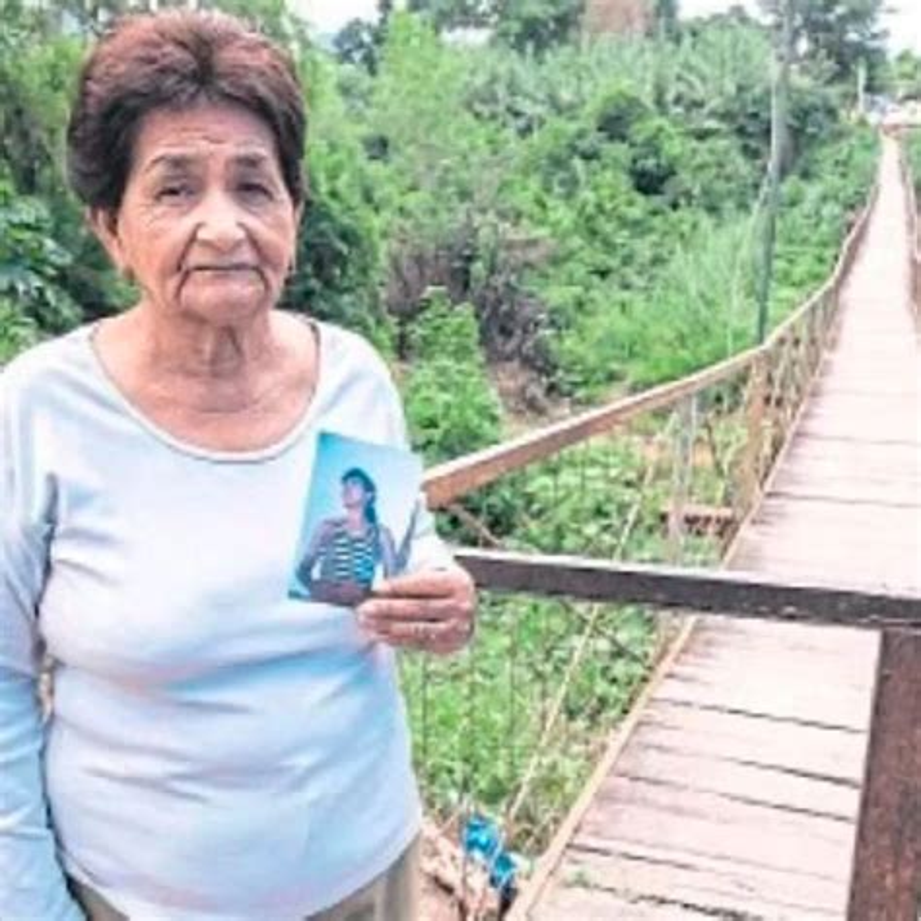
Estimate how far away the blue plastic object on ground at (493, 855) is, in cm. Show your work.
Opposite edges: (465, 820), (516, 886)
Real size: about 17.2 cm
Apparent size = sqrt((516 - 465)^2 + (886 - 820)^2) = 83 px
Focal length: about 1400 px
Distance = focal length * real size / apparent size = 1400 * 17.2 / 83 = 290.1 cm
